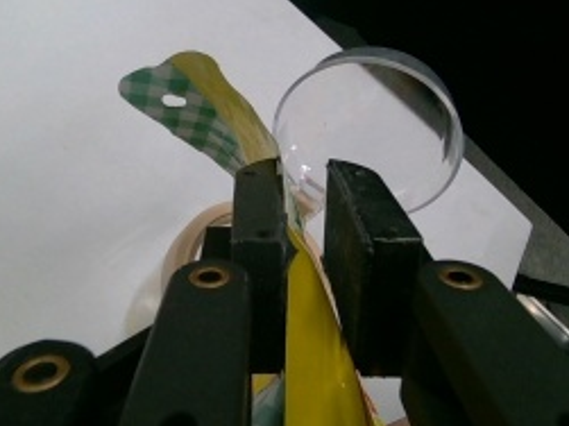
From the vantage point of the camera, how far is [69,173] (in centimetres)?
29.6

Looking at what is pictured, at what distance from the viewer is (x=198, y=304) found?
0.225ft

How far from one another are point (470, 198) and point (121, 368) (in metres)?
0.437

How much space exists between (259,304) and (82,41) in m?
0.325

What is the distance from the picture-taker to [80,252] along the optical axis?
280 millimetres

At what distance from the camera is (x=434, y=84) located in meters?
0.184

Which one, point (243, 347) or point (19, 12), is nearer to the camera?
point (243, 347)

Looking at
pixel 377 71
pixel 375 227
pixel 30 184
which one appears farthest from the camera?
pixel 30 184

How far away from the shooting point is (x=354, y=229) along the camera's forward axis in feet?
0.281

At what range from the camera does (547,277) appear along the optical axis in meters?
1.555

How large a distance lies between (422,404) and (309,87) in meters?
0.150

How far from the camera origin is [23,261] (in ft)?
0.865

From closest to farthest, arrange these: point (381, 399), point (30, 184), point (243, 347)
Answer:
point (243, 347), point (30, 184), point (381, 399)

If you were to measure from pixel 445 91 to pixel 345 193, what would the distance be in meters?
0.113

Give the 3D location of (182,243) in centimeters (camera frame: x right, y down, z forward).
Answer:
(-4.5, 1.3, 21.4)

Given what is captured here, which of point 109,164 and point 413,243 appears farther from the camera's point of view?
point 109,164

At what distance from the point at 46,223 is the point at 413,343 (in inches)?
9.98

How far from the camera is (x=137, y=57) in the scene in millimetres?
356

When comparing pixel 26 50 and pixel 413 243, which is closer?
pixel 413 243

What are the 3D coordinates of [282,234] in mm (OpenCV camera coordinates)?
(-1, 4, 84)

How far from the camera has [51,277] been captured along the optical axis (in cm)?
26.7

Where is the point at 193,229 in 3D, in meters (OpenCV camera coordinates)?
(-0.041, 0.007, 0.217)

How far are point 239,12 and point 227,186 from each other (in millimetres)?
180
